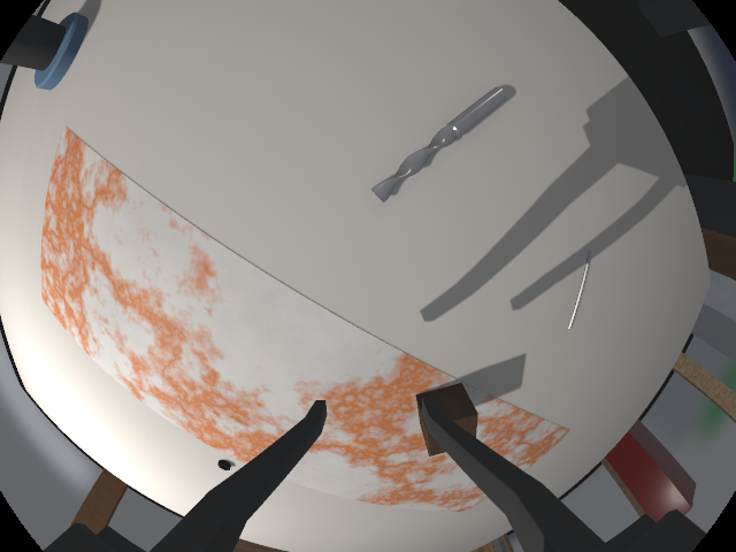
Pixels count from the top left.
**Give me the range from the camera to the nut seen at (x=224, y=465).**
Approximately 204 mm.

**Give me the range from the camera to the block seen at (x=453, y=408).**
Approximately 161 mm.

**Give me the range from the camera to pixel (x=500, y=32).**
Approximately 109 mm.

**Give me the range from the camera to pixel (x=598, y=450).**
Approximately 285 mm.

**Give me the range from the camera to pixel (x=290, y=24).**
Approximately 105 mm.

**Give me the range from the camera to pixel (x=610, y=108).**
Approximately 123 mm.

